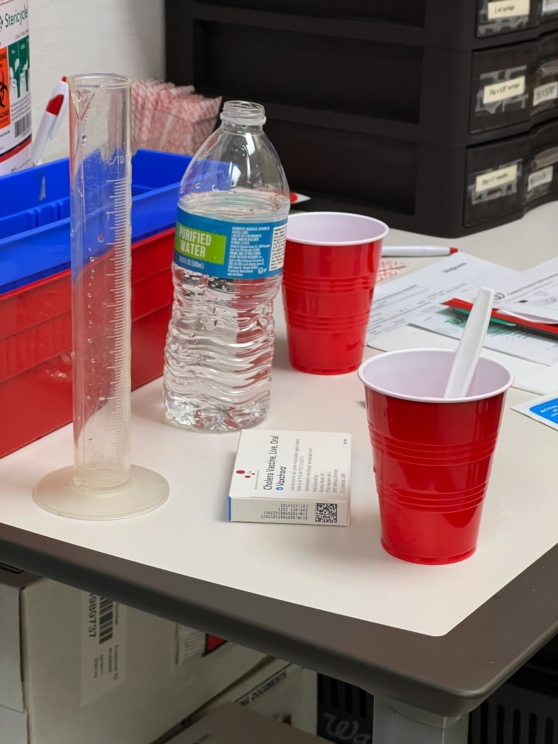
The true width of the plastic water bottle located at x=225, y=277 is 0.069 meters.
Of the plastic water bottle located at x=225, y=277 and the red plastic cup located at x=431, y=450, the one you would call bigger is the plastic water bottle.
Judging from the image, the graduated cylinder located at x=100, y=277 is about 0.236 meters long.
